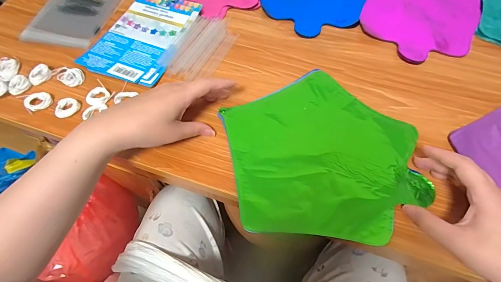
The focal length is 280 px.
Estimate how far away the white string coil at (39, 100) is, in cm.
40.4
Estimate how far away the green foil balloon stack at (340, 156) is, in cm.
36.3
